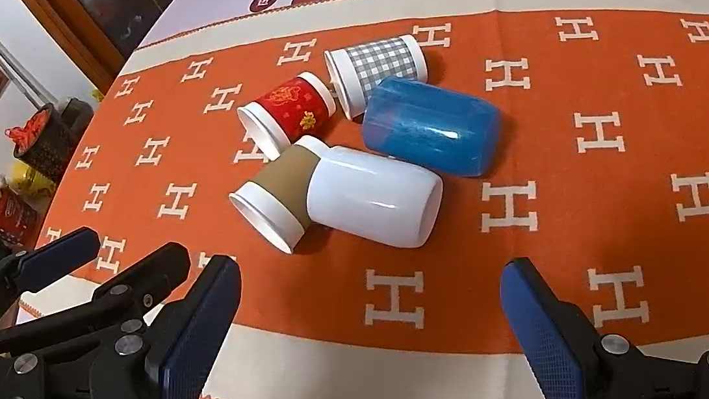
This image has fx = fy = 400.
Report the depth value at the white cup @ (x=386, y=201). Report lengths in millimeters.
288 millimeters
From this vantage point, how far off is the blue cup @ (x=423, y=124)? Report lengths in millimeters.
314 millimeters
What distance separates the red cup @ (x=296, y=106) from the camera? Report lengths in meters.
0.370 meters
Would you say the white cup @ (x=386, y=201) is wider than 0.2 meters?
no
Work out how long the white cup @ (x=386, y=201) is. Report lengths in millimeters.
100 millimeters
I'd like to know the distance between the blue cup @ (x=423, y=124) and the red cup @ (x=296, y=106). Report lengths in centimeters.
12.7 centimeters
